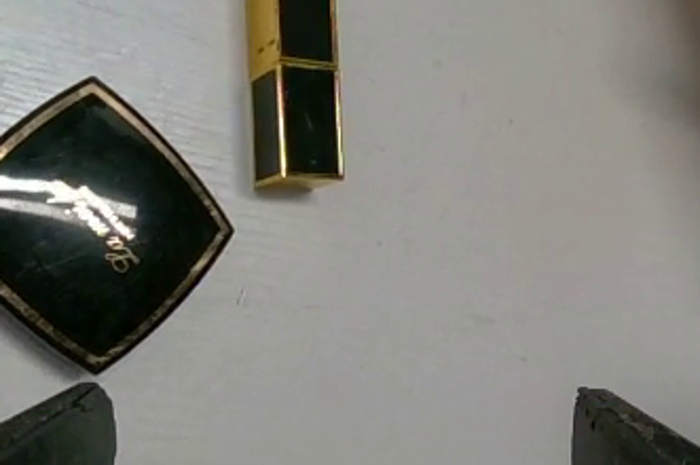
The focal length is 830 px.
> What about the square black compact near column 81, row 220, within 200 millimetres of the jaw tips? (yes/no)
yes
